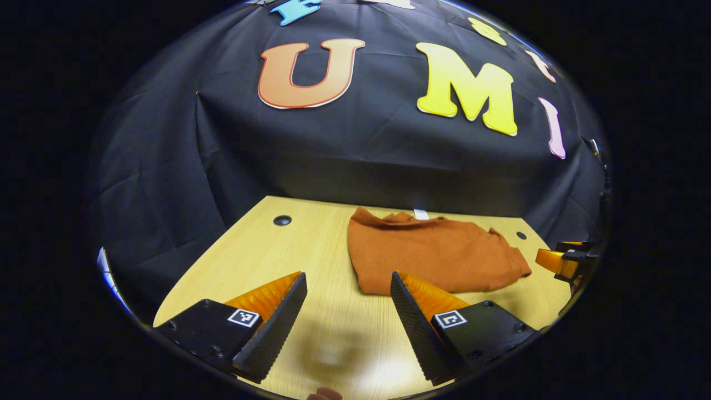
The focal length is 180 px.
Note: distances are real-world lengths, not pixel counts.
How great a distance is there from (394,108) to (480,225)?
453mm

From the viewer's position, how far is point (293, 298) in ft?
0.34

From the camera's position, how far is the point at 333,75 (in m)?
0.33

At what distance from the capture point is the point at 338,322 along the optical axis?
203 mm

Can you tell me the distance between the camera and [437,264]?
0.31 metres

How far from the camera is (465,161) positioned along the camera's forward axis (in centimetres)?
41.6

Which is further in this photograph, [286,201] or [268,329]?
[286,201]

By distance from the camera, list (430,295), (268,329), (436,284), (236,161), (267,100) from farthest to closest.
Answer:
1. (236,161)
2. (267,100)
3. (436,284)
4. (430,295)
5. (268,329)

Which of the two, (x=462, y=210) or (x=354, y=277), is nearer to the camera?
(x=354, y=277)

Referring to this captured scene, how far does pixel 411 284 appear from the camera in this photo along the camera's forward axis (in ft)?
0.39

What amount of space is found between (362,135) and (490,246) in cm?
46.4

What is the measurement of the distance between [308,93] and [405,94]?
0.791 feet

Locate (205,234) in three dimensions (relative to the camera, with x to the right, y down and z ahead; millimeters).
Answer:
(-538, 124, 466)

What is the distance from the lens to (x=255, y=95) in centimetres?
34.5

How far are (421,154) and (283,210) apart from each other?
41.5 cm

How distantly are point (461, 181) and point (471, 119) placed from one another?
0.21 metres

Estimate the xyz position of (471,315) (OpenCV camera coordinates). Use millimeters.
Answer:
(64, 68, 62)

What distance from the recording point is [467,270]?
0.29 metres

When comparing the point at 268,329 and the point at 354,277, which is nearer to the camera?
the point at 268,329

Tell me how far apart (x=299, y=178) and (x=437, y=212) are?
441mm

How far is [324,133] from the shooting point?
41.1 cm

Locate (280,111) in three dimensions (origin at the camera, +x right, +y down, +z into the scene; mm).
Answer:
(-193, -277, 377)

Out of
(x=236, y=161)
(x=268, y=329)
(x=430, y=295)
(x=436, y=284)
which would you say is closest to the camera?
(x=268, y=329)
